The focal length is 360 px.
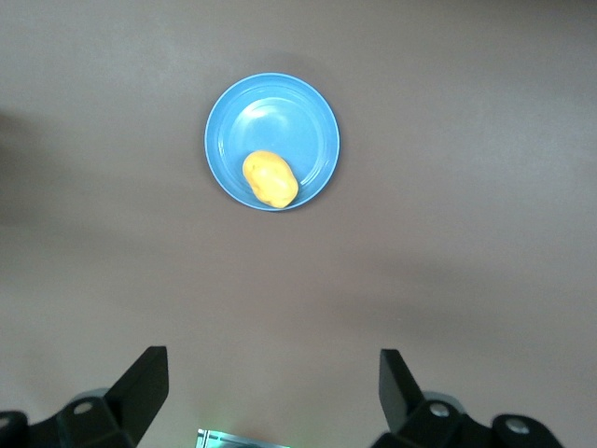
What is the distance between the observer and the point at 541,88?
532 millimetres

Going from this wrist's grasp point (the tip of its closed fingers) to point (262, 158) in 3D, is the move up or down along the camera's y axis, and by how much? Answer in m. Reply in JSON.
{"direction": "up", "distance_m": 0.157}

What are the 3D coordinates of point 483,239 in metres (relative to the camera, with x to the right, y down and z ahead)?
(0.295, 0.023, 0.579)

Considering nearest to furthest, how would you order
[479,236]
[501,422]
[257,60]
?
[501,422]
[257,60]
[479,236]

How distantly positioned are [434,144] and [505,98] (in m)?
0.12

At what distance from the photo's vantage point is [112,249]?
0.59 metres

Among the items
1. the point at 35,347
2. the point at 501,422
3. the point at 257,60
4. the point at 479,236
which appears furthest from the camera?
the point at 35,347

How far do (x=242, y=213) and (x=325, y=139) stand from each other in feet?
0.57

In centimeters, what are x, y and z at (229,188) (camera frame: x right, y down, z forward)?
(-10.9, -5.7, 55.5)

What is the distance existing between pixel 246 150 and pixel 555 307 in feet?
1.88

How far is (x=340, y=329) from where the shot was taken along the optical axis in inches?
24.23

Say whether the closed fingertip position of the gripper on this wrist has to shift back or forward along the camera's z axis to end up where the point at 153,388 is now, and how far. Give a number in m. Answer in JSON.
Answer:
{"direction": "back", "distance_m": 0.029}

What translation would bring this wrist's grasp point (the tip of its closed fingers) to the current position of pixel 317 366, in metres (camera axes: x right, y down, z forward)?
(0.040, 0.187, 0.467)

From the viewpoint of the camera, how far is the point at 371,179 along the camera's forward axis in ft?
1.85

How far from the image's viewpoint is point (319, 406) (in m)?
0.65

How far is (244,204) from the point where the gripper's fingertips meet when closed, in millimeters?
429

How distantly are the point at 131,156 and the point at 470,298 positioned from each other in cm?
59.5

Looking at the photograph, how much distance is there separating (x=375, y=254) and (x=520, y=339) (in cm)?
29.7

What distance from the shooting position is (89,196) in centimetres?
57.6

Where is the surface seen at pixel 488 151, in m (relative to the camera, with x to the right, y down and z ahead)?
(0.288, -0.113, 0.552)

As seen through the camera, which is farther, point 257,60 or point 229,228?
point 229,228

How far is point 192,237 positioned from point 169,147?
147mm

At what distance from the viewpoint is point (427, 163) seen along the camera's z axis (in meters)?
0.56

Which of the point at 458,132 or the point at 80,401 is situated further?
the point at 458,132

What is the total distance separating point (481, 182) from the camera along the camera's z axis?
561 mm

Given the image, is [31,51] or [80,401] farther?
[31,51]

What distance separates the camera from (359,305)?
60.6 cm
